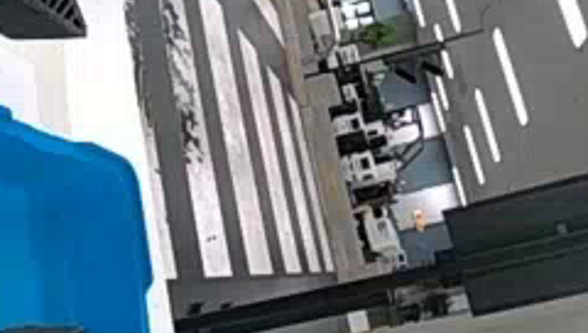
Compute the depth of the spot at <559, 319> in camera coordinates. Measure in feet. 7.1 feet
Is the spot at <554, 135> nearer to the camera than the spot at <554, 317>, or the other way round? the spot at <554, 317>
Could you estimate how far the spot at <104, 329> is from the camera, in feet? 1.5 feet
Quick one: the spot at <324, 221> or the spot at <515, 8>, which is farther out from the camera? the spot at <324, 221>
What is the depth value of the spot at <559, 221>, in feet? 5.2 feet
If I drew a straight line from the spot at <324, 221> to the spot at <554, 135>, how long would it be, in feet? 9.2 feet
